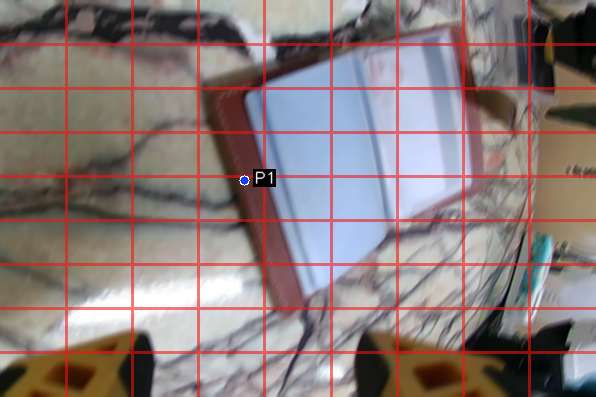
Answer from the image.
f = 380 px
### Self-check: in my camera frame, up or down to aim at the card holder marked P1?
up

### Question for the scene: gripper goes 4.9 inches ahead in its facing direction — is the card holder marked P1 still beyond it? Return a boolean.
false

